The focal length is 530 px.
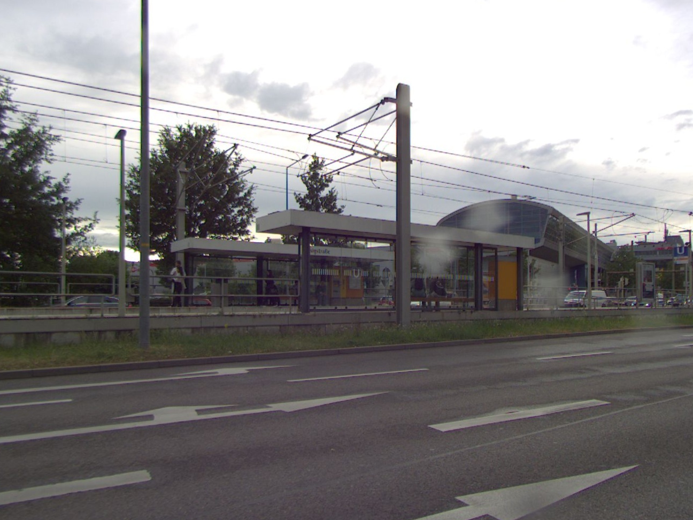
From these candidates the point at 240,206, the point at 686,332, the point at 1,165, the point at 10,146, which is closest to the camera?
the point at 686,332

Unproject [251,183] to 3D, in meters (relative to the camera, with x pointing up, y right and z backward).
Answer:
(5.18, -6.76, -37.52)

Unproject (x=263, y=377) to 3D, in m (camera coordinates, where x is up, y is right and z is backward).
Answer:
(-1.79, -1.30, -8.20)

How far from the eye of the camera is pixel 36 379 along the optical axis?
25.8 ft

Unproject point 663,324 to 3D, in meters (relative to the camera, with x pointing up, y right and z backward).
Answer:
(-2.48, 12.65, -21.09)

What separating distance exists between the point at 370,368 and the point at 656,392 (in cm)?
432

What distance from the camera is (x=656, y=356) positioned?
11.5 meters

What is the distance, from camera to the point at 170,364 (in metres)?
9.42

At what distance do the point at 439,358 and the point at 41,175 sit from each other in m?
26.1

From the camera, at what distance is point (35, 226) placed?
1216 inches

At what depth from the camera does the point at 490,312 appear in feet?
61.9

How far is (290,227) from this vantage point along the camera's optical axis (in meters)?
15.6

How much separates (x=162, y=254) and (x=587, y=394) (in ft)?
117

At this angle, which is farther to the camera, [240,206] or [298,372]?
[240,206]

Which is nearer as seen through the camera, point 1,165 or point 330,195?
point 1,165

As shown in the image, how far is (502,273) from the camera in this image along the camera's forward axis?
19.7 metres

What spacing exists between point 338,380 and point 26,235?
94.6 feet

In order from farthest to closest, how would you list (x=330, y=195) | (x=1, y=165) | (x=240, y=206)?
(x=330, y=195)
(x=240, y=206)
(x=1, y=165)

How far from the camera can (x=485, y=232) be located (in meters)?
18.9

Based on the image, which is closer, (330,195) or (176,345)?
(176,345)

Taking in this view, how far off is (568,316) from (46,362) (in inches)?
700

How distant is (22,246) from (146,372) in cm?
2803

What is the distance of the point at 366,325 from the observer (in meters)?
14.0
